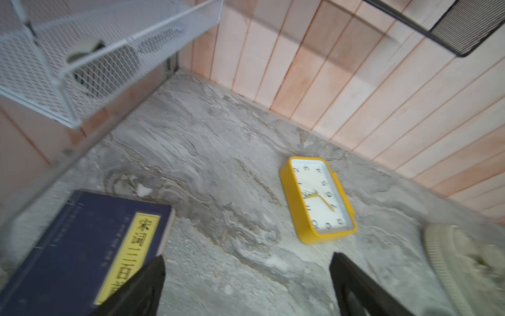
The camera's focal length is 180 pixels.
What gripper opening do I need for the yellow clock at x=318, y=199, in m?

The width across the yellow clock at x=318, y=199 works out to 0.111 m.

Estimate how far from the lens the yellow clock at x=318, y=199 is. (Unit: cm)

The yellow clock at x=318, y=199 lies at roughly 32.1 cm from the camera.

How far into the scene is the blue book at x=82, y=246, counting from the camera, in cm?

The z-distance from the camera to the blue book at x=82, y=246 is 20.0 cm.

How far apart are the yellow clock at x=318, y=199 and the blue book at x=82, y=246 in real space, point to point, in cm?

Straight-line distance, the yellow clock at x=318, y=199 to the blue book at x=82, y=246: 34.0 cm.

